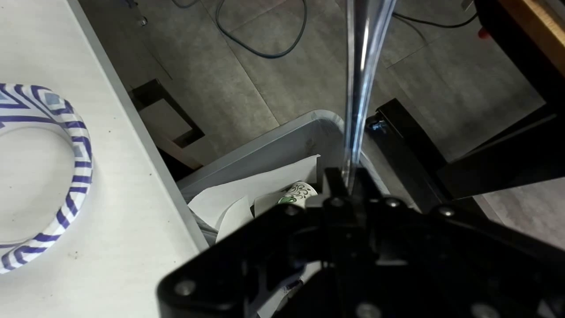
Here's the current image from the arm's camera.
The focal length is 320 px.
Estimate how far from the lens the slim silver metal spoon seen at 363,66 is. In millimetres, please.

about 136 mm

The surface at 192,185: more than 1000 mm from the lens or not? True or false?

false

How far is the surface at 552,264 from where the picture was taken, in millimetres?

about 93 mm

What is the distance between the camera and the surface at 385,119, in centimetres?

about 105.6 cm

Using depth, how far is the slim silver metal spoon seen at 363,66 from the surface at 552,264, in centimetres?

about 9.2 cm

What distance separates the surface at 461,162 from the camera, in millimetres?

about 833 mm

